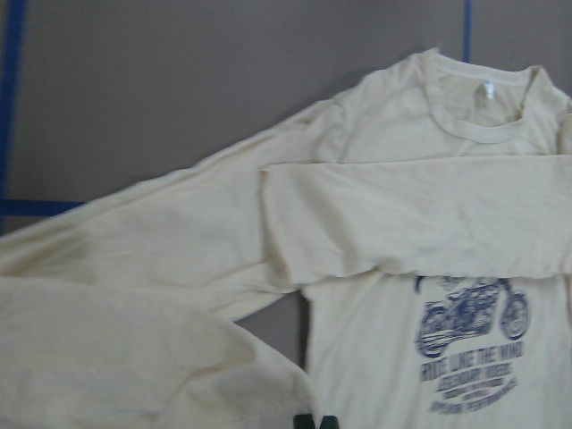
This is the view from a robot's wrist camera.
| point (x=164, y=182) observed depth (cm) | 29 |
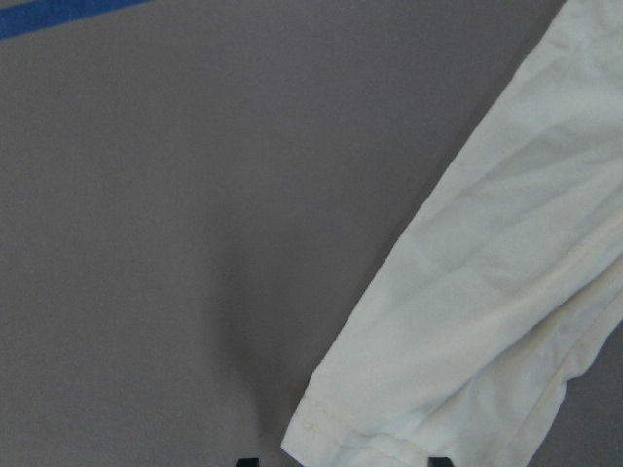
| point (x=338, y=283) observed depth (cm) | 17 |
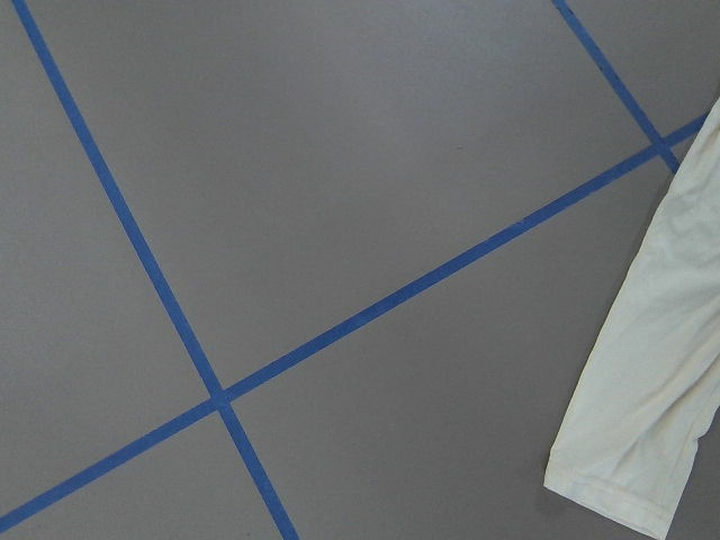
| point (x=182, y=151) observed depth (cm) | 42 |
